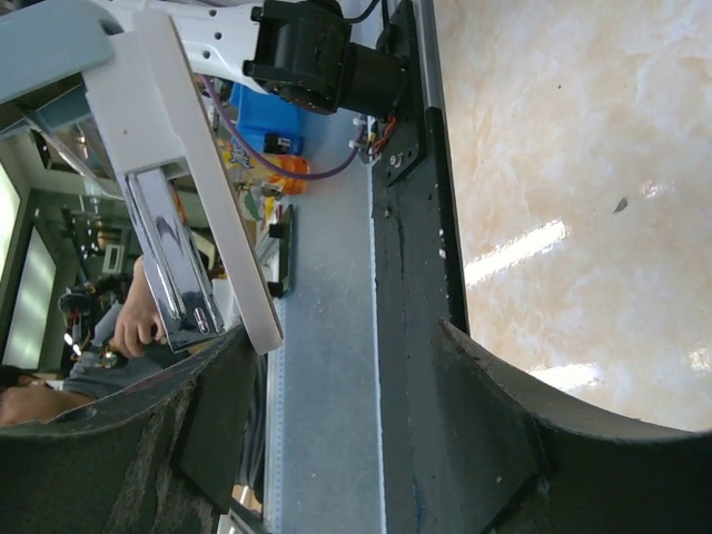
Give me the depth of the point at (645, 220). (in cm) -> 21 cm
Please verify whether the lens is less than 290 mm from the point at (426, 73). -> no
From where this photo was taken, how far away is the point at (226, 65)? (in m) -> 0.38 m
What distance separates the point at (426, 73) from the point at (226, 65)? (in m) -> 0.18 m
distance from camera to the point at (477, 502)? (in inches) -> 4 in
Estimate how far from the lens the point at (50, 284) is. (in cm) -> 369 cm
